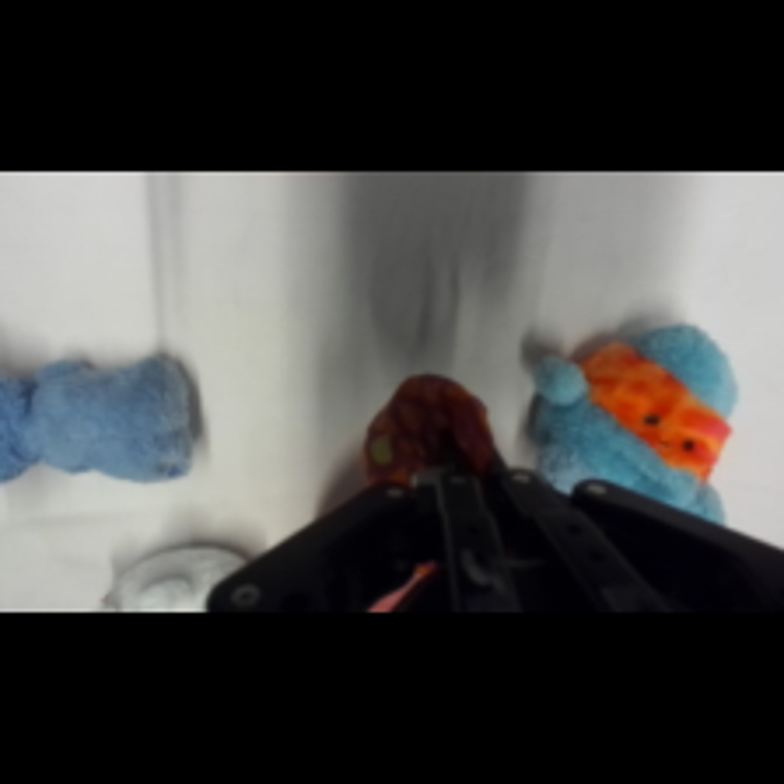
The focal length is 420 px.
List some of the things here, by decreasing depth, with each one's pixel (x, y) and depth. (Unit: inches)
1. white round object: [173, 579]; 10.7 in
2. blue plush toy: [645, 414]; 9.8 in
3. blue plush toy: [134, 421]; 9.6 in

